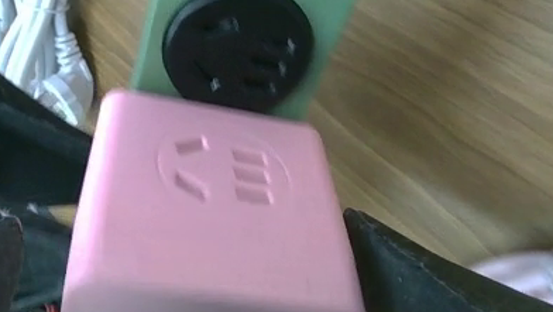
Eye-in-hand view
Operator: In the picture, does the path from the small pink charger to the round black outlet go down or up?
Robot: up
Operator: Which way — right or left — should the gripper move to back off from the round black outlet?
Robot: left
